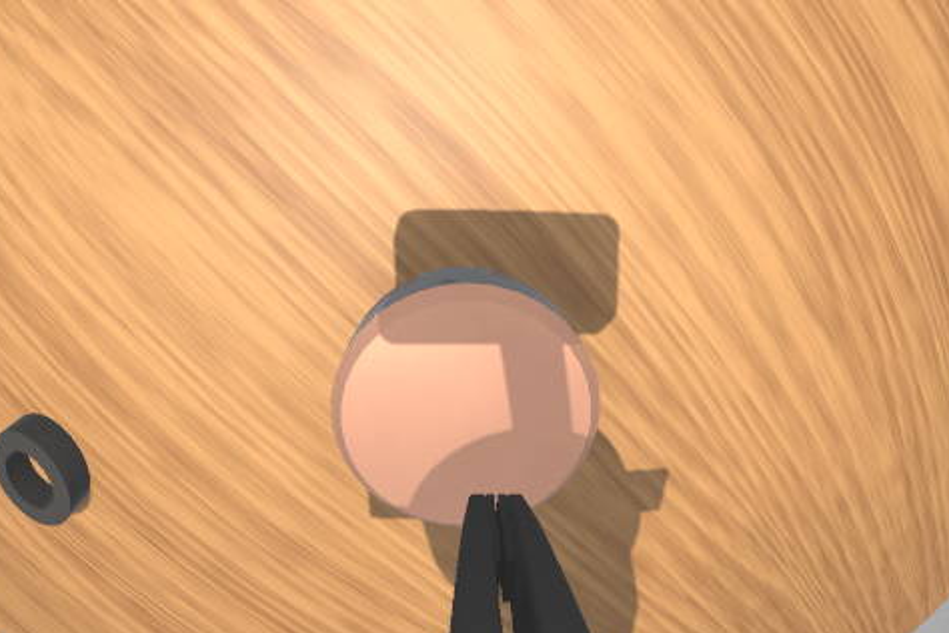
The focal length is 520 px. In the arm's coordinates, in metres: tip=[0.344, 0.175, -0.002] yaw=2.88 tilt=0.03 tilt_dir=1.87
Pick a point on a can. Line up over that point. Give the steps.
Can: pixel (463, 395)
Where the gripper would land: (482, 430)
Gap right in the image ~ -0.006 m
Gap up in the image ~ 0.012 m
Image right, in the arm's axes = (cos(yaw), sin(yaw)) = (cos(2.88), sin(2.88)) = (-0.966, 0.259)
Image up, in the arm's axes = (-sin(yaw), cos(yaw)) = (-0.259, -0.966)
Move = gap right * image right + gap up * image up = -0.006 * (-0.966, 0.259) + 0.012 * (-0.259, -0.966) = (0.003, -0.013) m
New position = tip + move = (0.344, 0.175) + (0.003, -0.013) = (0.347, 0.162) m
Length of the move = sqrt(0.003**2 + (-0.013)**2) = 0.013 m
Lined up before moving (within 0.02 m)? 0.013 < 0.02, so yes
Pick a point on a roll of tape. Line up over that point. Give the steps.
Roll of tape: pixel (55, 461)
Where the gripper would land: (482, 430)
Gap right in the image ~ -0.186 m
Gap up in the image ~ -0.030 m
Image right, in the arm's axes = (cos(yaw), sin(yaw)) = (cos(2.88), sin(2.88)) = (-0.966, 0.259)
Image up, in the arm's axes = (-sin(yaw), cos(yaw)) = (-0.259, -0.966)
Move = gap right * image right + gap up * image up = -0.186 * (-0.966, 0.259) + (-0.030) * (-0.259, -0.966) = (0.187, -0.019) m
New position = tip + move = (0.344, 0.175) + (0.187, -0.019) = (0.531, 0.156) m
Length of the move = sqrt(0.187**2 + (-0.019)**2) = 0.188 m
Lined up before moving (within 0.02 m)? 0.188 >= 0.02, so no
